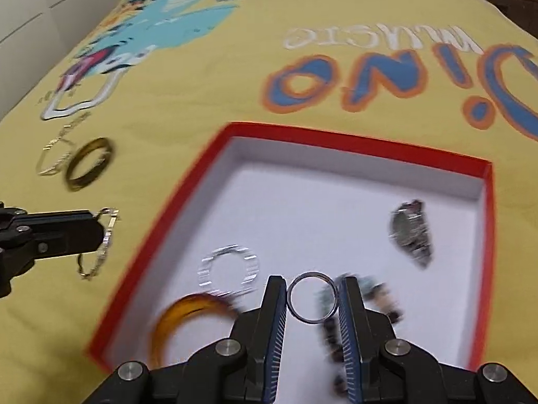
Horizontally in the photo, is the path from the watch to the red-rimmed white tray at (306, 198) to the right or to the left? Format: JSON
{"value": "left"}
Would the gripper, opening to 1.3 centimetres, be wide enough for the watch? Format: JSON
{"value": false}
